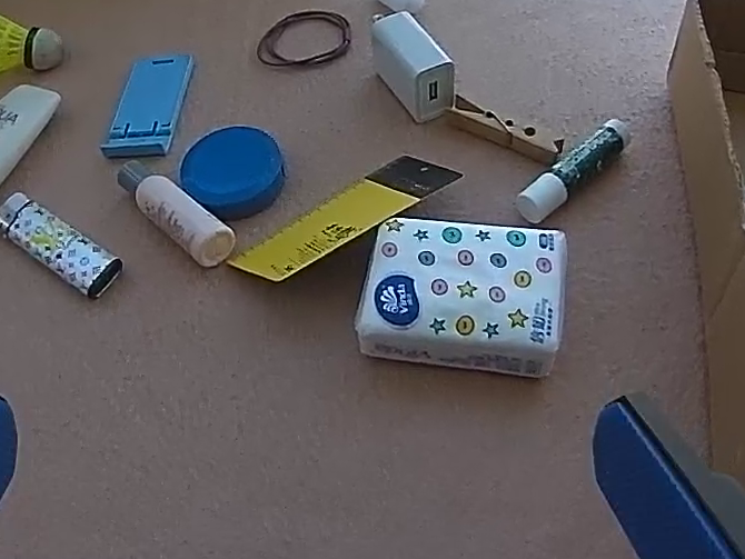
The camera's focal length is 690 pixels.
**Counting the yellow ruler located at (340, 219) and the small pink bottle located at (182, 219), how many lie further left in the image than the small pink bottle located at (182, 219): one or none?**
none

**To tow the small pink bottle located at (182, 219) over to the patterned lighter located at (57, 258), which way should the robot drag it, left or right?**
left

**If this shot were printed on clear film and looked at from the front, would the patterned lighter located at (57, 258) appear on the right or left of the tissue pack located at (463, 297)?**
left

